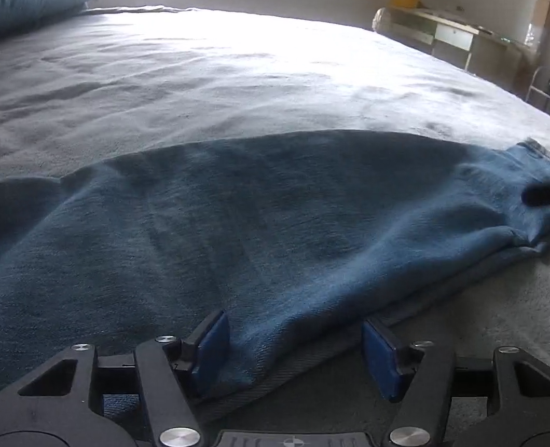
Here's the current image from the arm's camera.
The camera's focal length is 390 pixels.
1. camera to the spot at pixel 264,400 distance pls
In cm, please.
13.6 cm
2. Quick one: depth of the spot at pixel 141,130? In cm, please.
32.3 cm
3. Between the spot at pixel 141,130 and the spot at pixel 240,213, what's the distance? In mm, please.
172 mm
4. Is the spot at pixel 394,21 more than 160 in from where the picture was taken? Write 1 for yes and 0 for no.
0
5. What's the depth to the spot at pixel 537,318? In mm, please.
189 mm
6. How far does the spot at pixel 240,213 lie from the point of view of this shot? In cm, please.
20.6 cm
